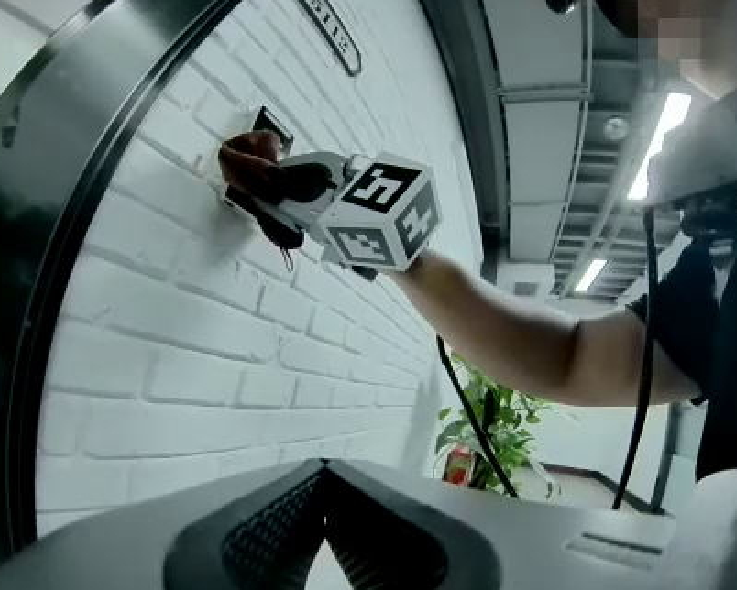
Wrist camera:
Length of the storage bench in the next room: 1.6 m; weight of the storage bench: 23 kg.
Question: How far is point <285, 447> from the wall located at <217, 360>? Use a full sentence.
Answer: The wall located at <217, 360> lies at a distance from point <285, 447> of about 223 mm.

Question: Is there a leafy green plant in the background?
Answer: Yes, there is.

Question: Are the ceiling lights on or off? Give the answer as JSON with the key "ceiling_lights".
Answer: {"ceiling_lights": "on"}

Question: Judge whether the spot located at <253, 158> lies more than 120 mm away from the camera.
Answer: Yep.

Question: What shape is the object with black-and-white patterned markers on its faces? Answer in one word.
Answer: Cube

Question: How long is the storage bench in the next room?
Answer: The storage bench is 1.6 m long.

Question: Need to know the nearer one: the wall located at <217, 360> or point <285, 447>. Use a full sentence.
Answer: Of the two, the wall located at <217, 360> and point <285, 447>, the one nearest the camera is the wall located at <217, 360>.

